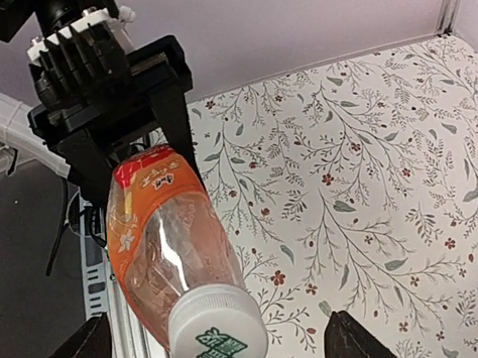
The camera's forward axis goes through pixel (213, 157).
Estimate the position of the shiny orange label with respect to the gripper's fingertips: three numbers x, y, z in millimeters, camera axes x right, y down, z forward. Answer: -26, -45, 58
